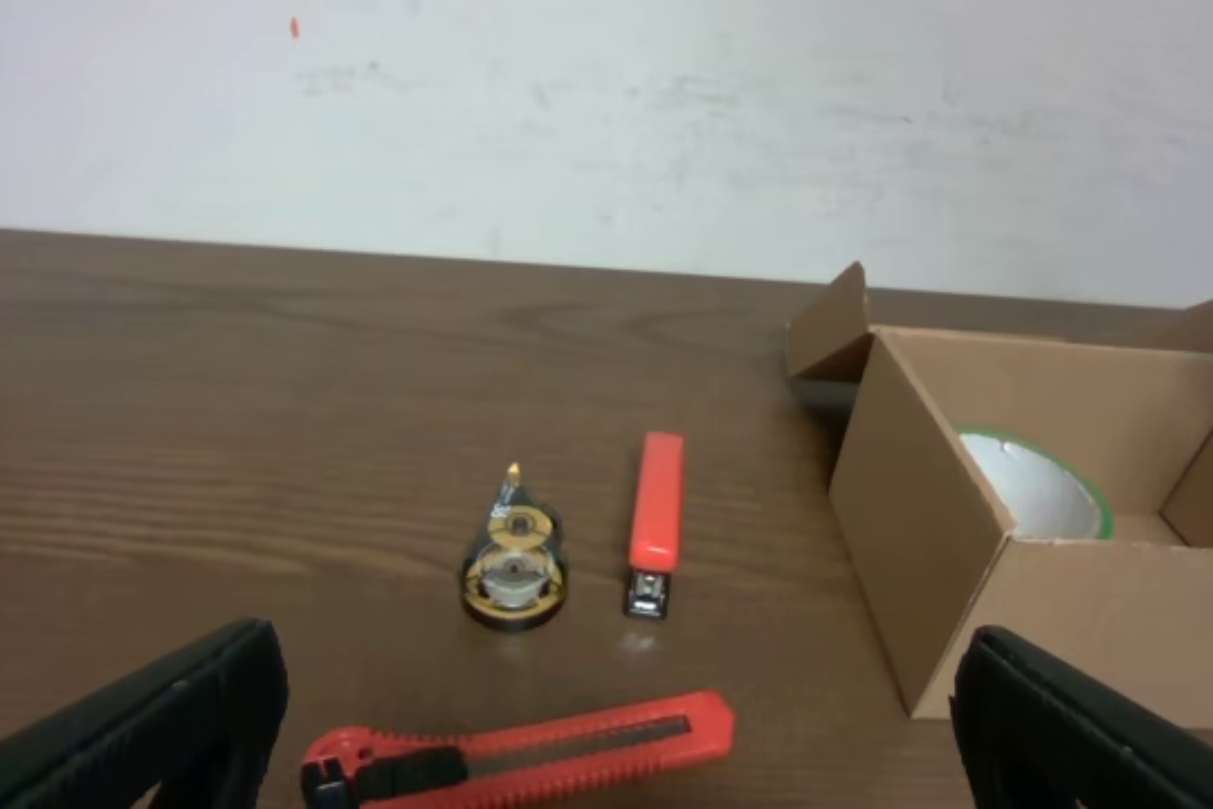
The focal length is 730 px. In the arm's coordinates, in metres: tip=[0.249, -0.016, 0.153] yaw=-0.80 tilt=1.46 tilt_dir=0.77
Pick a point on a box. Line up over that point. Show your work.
Box: at (1178, 605)
Going straight down, the gripper lands: below the image
Error right in the image: about 0.194 m
Error up in the image: about 0.105 m
Image right, in the arm's axes = (cos(yaw), sin(yaw)) = (cos(-0.80), sin(-0.80)) = (0.697, -0.717)
Image up, in the arm's axes = (-sin(yaw), cos(yaw)) = (0.717, 0.697)
Move = error right * image right + error up * image up = 0.194 * (0.697, -0.717) + 0.105 * (0.717, 0.697) = (0.211, -0.066) m
Goal = tip + move = (0.249, -0.016) + (0.211, -0.066) = (0.460, -0.082) m
Length of the move = sqrt(0.211^2 + (-0.066)^2) = 0.221 m
Lined up before the move (within 0.02 m)? 0.221 >= 0.02, so no
